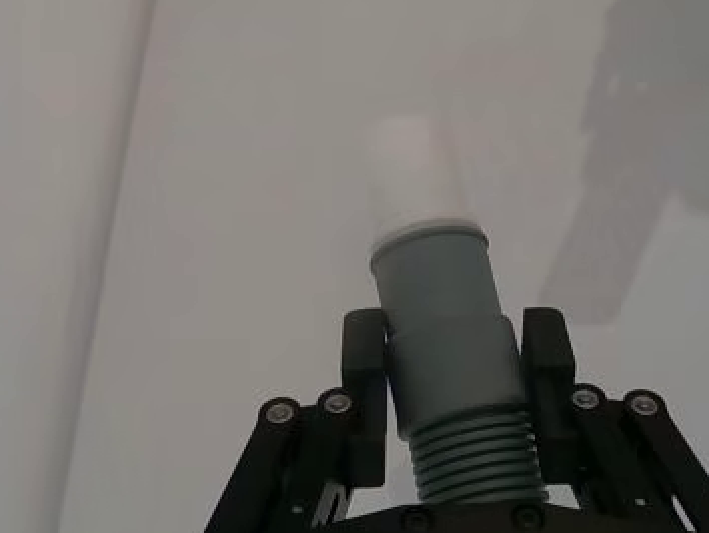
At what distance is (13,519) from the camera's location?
0.389m

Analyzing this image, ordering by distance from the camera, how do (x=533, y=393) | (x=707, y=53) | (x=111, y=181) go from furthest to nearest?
(x=111, y=181) > (x=707, y=53) > (x=533, y=393)

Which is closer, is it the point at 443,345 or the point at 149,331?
the point at 443,345

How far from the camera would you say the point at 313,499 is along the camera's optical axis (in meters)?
0.131

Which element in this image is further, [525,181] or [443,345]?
[525,181]

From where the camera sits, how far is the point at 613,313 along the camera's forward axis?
27.3 centimetres

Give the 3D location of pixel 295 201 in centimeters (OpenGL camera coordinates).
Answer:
(-2.7, 3.0, -37.0)

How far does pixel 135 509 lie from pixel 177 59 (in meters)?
0.253

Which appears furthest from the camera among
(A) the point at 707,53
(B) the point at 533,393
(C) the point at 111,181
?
(C) the point at 111,181

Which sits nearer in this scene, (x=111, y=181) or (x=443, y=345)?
(x=443, y=345)

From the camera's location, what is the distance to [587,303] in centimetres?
27.9

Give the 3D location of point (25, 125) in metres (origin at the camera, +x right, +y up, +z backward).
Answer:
(-0.191, 0.083, -0.474)

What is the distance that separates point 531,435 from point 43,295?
0.360 metres

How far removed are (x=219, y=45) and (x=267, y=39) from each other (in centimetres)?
3.3

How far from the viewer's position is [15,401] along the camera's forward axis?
42.0cm

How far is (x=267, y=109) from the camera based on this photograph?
0.407 metres

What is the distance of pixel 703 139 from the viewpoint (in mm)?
287

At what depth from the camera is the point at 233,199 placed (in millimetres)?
389

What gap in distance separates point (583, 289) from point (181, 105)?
0.258 metres

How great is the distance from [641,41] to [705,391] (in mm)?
153

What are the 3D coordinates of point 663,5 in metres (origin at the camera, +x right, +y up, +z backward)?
(0.131, 0.111, -0.321)

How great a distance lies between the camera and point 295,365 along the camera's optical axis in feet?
1.077

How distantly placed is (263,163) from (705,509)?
0.995 ft
